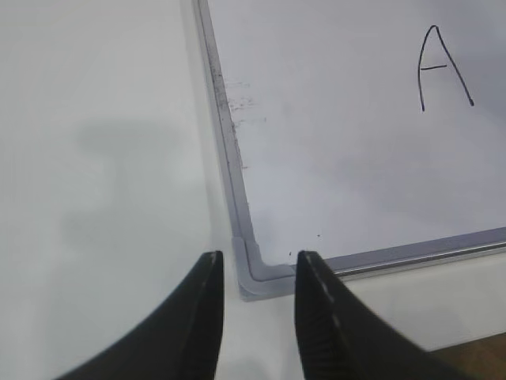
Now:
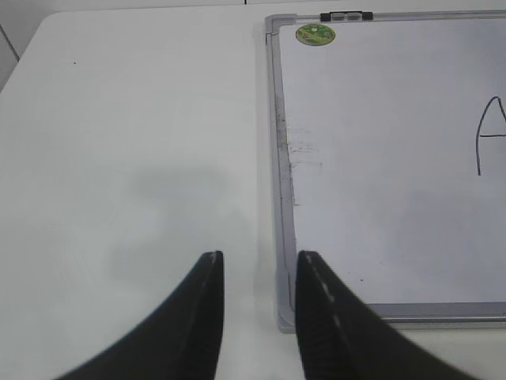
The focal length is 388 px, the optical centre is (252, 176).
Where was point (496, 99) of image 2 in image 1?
[434, 28]
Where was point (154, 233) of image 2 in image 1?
[93, 220]
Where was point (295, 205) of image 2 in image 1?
[243, 168]
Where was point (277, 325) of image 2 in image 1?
[240, 295]
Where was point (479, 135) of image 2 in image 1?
[420, 69]
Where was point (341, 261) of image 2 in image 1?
[296, 220]
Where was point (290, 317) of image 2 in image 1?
[252, 288]
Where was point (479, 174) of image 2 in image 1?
[423, 110]
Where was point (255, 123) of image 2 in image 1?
[189, 81]
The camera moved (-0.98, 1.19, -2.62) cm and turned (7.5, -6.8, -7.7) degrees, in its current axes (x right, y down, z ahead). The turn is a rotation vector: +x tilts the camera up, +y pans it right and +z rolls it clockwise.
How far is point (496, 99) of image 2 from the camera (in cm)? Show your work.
Match in image 1: (434, 28)
Lens distortion: small
With the camera's turn undone = (434, 28) rotated by (-7.5, 6.8, 7.7) degrees = (501, 105)
Parallax in y = 105 - 99 = 6 px, too small to triangulate
Depth by eye ≈ 46.2 cm
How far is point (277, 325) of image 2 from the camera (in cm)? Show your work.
Match in image 1: (240, 295)
Lens distortion: small
With the camera's turn undone = (240, 295) rotated by (-7.5, 6.8, 7.7) degrees = (266, 354)
Parallax in y = 354 - 325 = 29 px
Pixels from centre = 354 - 176 = 178 px
Depth = (focal length · move down - pixels from centre · move ahead) / parallax = (388 · 1.19 - 178 · (-2.62)) / 29 = (461.72 - (-466.36)) / 29 = 928.08 / 29 = 32.0 cm
